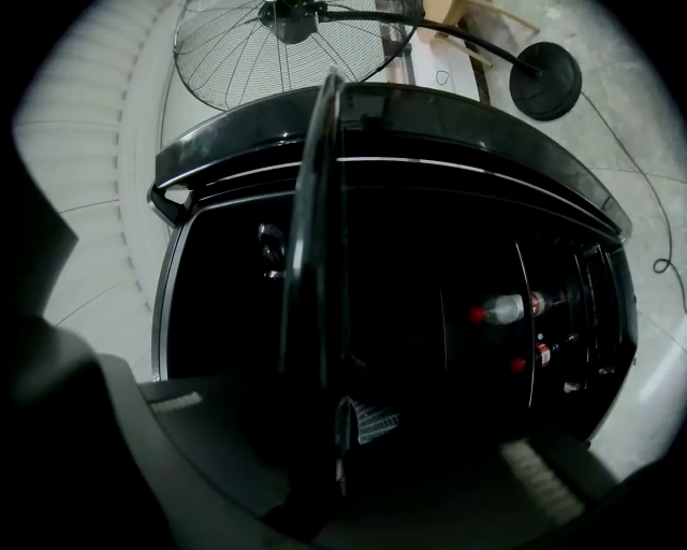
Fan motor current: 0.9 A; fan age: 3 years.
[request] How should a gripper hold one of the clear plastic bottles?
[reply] Gently around the middle, without crushing it.
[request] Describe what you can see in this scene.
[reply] A wide-angle view looks onto a glossy black cabinet-like unit with a dark interior, where clear bottles with red caps are lying. Behind it are a black fan with a wire cage and a cable running across a pale floor.
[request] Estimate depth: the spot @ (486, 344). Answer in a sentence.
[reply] The z-distance from the camera to the spot @ (486, 344) is 0.306 meters.
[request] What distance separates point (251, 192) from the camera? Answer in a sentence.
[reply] Point (251, 192) is at a depth of 0.118 meters.
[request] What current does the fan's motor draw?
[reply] 0.9 A
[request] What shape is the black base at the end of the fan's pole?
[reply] Round
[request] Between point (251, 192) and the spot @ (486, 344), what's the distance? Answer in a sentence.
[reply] In the real scene, point (251, 192) and the spot @ (486, 344) are separated by 0.531 meters, point to point.
